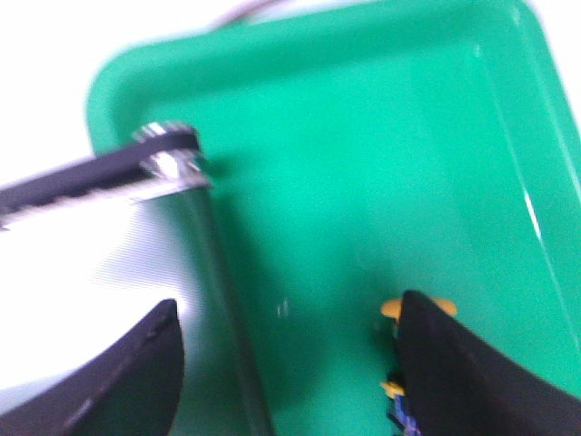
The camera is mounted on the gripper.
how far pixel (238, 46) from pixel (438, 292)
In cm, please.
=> Somewhere around 17.9 centimetres.
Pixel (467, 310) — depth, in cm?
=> I'd say 26.3 centimetres.
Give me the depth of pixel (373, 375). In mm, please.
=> It's about 251 millimetres away.
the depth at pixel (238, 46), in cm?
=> It's 24.0 centimetres away.
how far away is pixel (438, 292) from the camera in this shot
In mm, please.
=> About 262 millimetres from the camera.
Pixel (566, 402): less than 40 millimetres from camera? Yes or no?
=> No.
